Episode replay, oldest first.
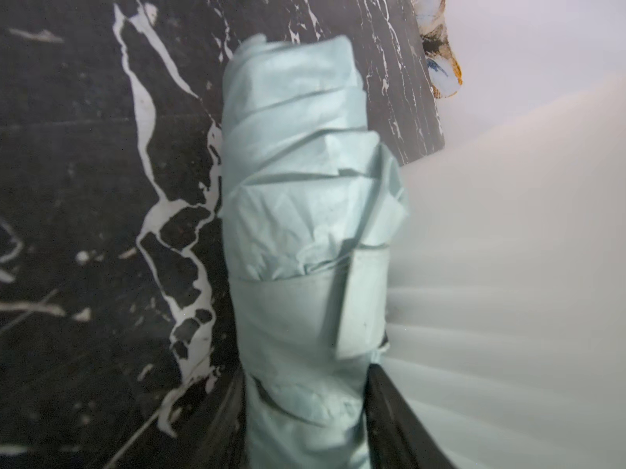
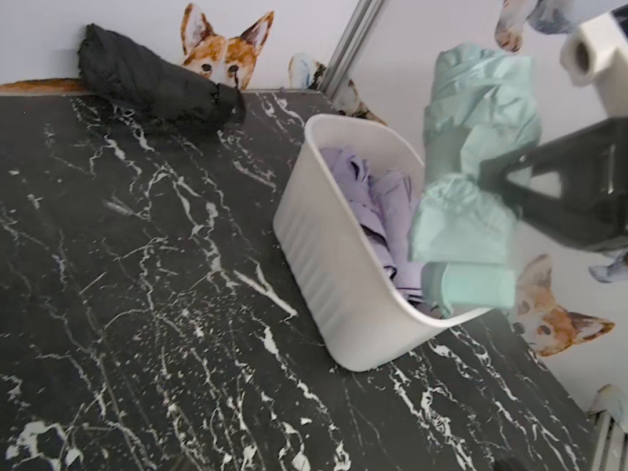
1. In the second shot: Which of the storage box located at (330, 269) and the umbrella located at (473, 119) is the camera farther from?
storage box
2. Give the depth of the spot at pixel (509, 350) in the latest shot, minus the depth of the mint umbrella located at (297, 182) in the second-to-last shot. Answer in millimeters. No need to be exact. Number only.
486
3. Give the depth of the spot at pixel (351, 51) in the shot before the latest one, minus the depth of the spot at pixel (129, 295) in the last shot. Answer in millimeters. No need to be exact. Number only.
-286
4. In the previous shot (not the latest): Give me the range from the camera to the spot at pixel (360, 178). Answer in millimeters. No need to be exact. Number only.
66
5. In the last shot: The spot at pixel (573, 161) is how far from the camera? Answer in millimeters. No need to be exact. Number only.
219
